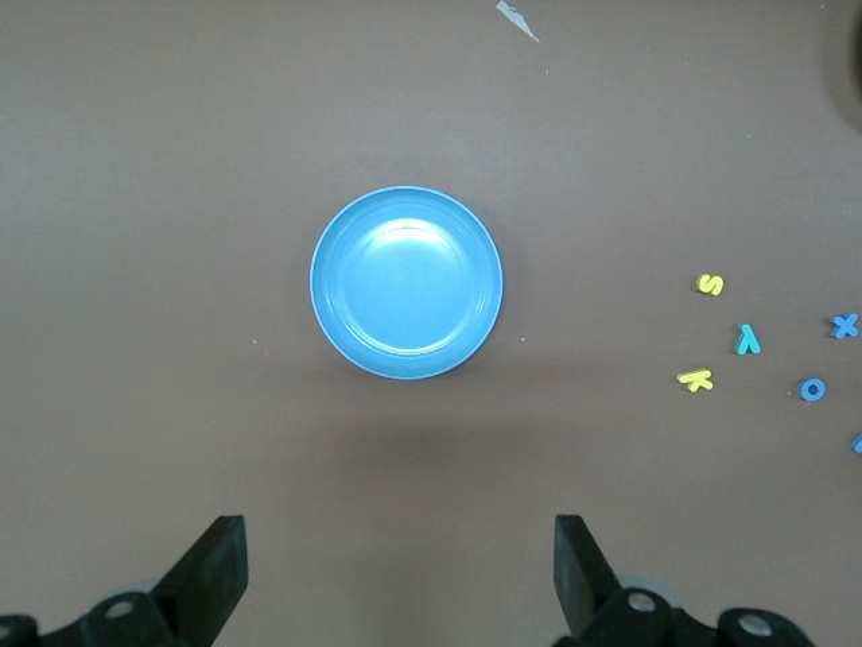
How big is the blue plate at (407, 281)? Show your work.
True size ≈ 19.8 cm
Opposite edges: (406, 186), (406, 379)
Size in the image = 379 - 186 = 193 px
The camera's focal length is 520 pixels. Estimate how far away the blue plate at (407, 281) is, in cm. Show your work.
Distance from the camera = focal length × true size / size in the image = 520 × 19.8 / 193 = 53.3 cm
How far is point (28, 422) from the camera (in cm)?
59.5
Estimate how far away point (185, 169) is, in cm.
54.7
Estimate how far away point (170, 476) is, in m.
0.60
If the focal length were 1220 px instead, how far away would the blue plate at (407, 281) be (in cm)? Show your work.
Distance from the camera = focal length × true size / size in the image = 1220 × 19.8 / 193 = 125.2 cm
